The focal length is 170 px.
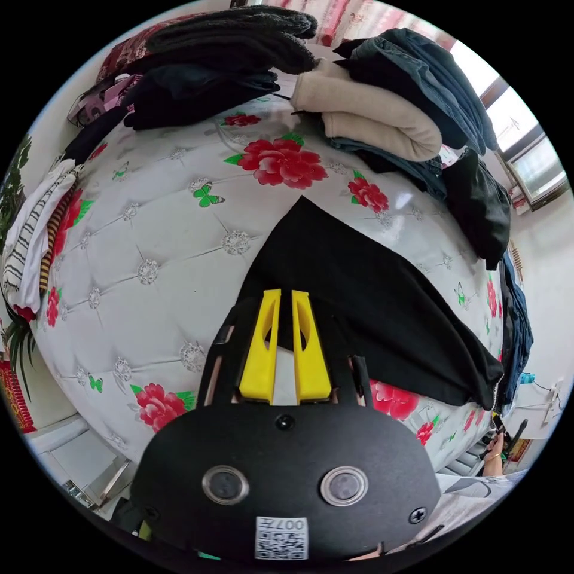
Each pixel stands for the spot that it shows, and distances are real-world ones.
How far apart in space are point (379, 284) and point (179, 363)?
26.7 centimetres

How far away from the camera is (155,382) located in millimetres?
140

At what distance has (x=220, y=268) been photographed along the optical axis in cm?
17.6

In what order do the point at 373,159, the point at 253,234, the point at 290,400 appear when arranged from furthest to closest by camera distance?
the point at 373,159
the point at 253,234
the point at 290,400

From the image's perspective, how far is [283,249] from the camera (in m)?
0.190

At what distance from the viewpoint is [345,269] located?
20.3cm

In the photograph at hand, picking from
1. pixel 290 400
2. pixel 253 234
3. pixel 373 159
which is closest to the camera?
pixel 290 400

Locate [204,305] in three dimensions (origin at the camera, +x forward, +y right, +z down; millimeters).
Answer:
(167, -90, 16)

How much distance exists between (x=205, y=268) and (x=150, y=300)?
79 millimetres

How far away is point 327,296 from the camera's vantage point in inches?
7.63

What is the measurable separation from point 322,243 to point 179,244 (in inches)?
6.87

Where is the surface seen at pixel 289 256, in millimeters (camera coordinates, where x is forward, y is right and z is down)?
(191, 1, -40)

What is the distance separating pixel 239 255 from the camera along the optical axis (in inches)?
7.19

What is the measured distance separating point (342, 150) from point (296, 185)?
15.3 cm

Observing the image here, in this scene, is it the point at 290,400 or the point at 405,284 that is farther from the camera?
the point at 405,284

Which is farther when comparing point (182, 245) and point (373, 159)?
point (373, 159)

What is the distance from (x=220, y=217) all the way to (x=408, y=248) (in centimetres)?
28.6

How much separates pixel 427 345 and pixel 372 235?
194 millimetres

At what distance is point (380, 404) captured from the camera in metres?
0.174

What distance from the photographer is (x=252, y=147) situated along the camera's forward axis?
22.0 cm

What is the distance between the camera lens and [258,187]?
8.05 inches

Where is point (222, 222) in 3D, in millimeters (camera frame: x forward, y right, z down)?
(187, -81, -83)
